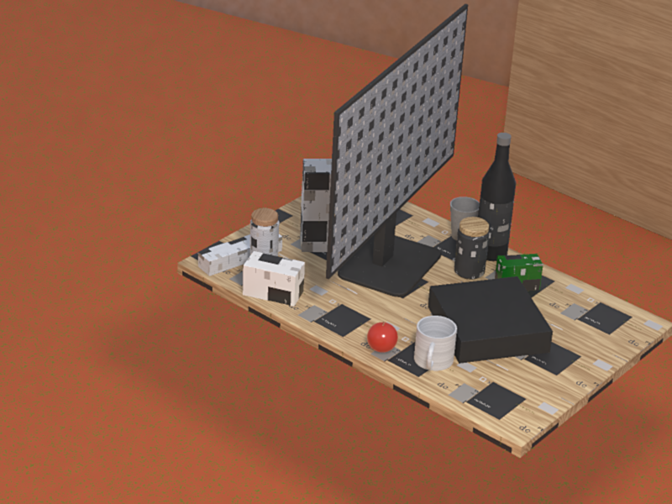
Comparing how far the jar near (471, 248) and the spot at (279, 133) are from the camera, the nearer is the jar near (471, 248).
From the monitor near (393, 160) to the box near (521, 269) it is 0.37 meters.
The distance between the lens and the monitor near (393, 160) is 3.44 meters.
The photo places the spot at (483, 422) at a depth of 3.15 meters.
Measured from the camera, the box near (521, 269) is 3.52 meters away.
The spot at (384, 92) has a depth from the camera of 3.29 meters.
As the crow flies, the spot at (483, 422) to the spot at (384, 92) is 0.70 meters.
